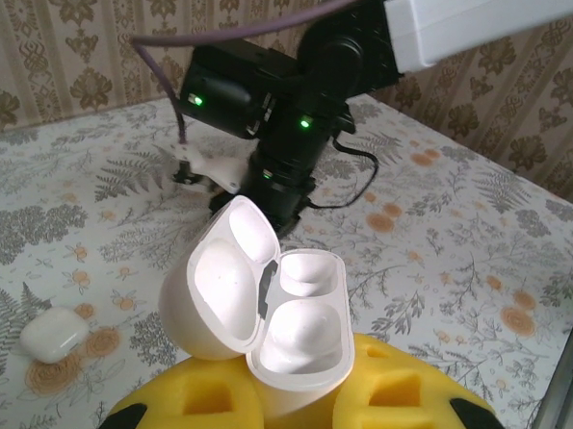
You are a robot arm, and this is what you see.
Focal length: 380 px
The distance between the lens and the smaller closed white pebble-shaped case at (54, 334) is 12.4 in.
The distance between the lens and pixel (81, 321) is 13.1 in.
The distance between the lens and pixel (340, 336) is 3.1 in.
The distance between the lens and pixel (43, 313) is 13.0 in.
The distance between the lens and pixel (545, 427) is 13.5 in.
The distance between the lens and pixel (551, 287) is 19.0 in.
